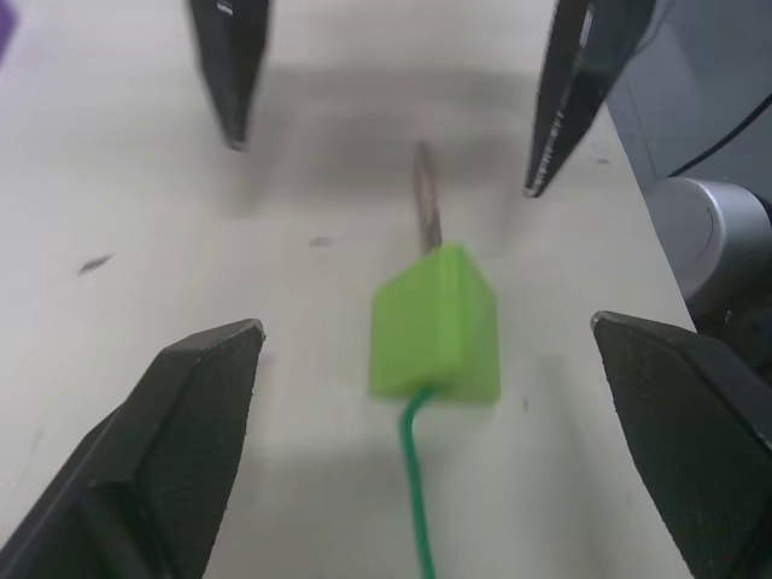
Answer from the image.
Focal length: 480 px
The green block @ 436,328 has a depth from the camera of 0.10 metres.
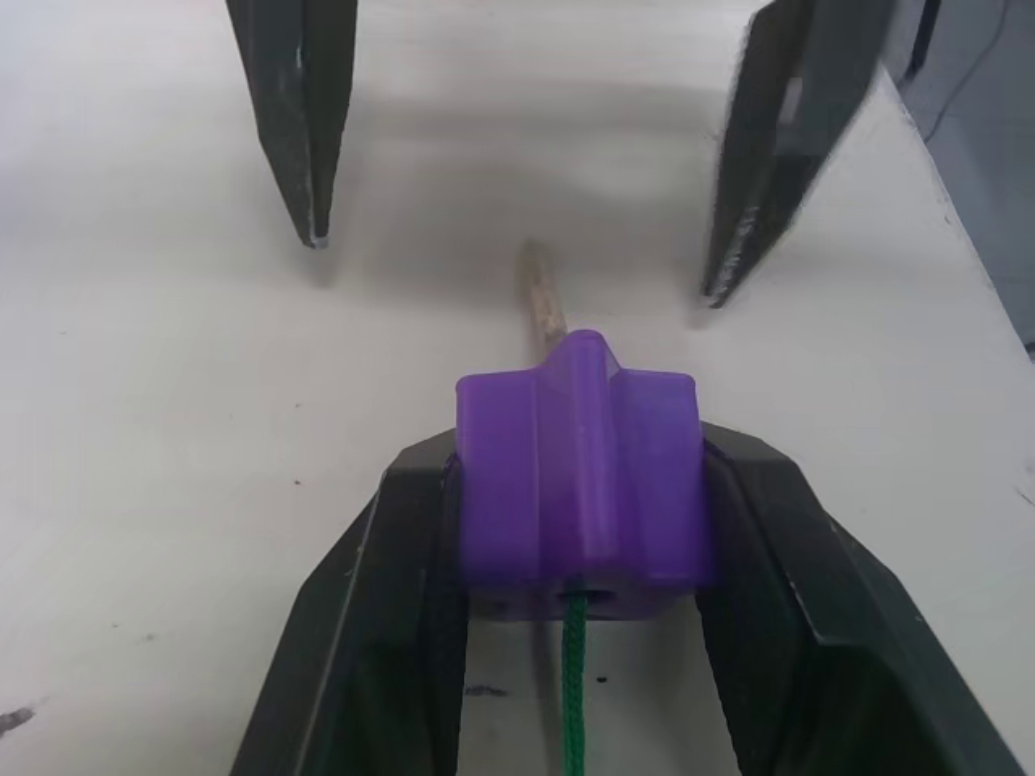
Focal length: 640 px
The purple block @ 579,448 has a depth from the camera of 0.07 metres.
